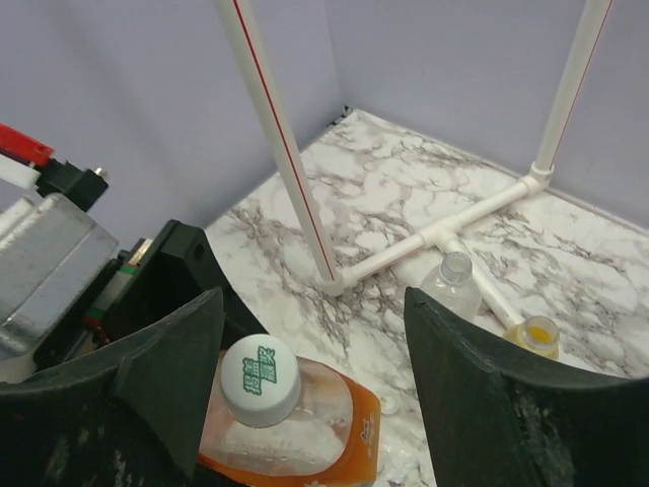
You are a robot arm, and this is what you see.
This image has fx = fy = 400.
Q1. Which side of the photo is the pale translucent bottle cap at 456,268 on, left or right?
A1. Right

Q2. From the camera's view, would pushing the orange bottle at 289,423 on its left side make it slide toward the pale translucent bottle cap at 456,268?
A2. Yes

Q3. Which way, right or left in the camera's view, would the orange bottle at 289,423 move if kicked on the side turned away from the slender yellow bottle at 537,335?
A3. Right

Q4. If a hand at the photo's centre reaches for the slender yellow bottle at 537,335, does it go right or left?
A4. Right

Q5. Does the orange bottle at 289,423 fail to be nearer the camera than the slender yellow bottle at 537,335?
A5. No

Q6. In a camera frame with z pointing forward, is the z-offset from the orange bottle at 289,423 to the pale translucent bottle cap at 456,268 positive or negative?
A6. Positive

